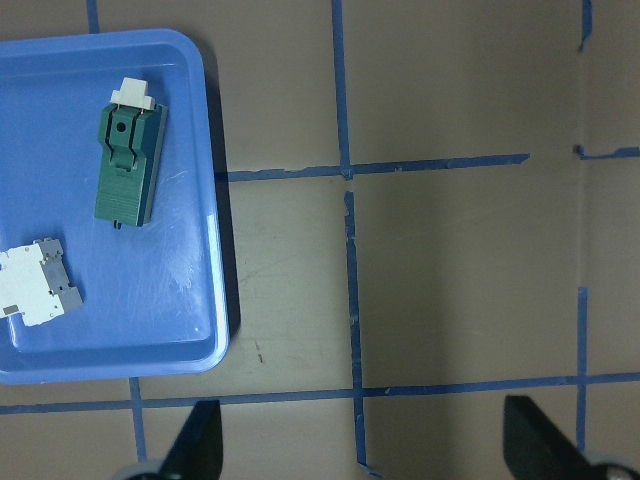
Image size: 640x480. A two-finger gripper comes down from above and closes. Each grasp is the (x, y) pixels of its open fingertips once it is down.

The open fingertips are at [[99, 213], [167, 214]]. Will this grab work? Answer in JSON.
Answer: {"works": false, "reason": "off_balance"}

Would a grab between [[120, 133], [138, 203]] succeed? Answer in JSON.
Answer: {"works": false, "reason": "too_narrow"}

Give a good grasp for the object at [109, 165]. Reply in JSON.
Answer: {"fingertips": [[98, 150], [164, 164]]}

